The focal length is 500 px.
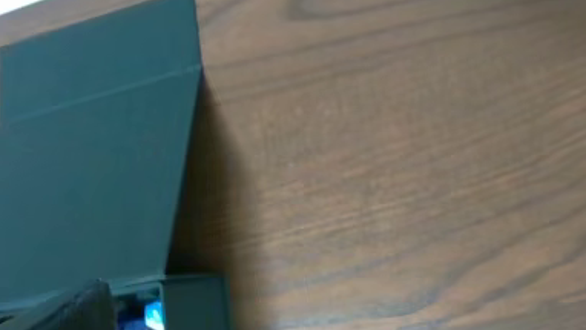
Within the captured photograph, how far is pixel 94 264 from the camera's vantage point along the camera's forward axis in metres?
0.326

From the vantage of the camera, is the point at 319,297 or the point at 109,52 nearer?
the point at 319,297

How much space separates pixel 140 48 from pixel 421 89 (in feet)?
0.800

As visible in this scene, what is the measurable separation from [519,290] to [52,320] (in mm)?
297

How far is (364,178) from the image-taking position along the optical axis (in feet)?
1.172

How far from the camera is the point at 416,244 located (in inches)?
13.30

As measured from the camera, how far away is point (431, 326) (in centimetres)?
32.6

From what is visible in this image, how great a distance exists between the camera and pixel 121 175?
367 mm

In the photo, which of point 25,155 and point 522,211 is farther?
point 25,155

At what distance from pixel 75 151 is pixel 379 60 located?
24.4 cm

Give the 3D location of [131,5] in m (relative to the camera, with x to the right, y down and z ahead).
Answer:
(-0.142, -0.142, 0.452)

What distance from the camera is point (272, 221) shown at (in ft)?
1.230

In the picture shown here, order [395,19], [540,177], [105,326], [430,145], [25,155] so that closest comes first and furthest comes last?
[105,326]
[540,177]
[430,145]
[395,19]
[25,155]

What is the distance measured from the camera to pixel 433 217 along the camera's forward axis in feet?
1.106

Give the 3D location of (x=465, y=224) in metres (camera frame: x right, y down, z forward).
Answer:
(0.117, 0.041, 0.329)

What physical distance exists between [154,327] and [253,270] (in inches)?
2.94

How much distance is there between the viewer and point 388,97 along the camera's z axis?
36.1cm

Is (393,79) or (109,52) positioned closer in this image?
(393,79)

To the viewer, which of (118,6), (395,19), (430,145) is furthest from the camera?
(118,6)

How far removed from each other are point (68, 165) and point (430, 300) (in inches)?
11.19

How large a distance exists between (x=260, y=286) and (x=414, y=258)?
4.47 inches

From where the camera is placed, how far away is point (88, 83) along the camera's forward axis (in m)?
0.450

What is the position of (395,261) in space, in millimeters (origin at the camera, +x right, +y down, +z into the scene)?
(71, 66, 341)
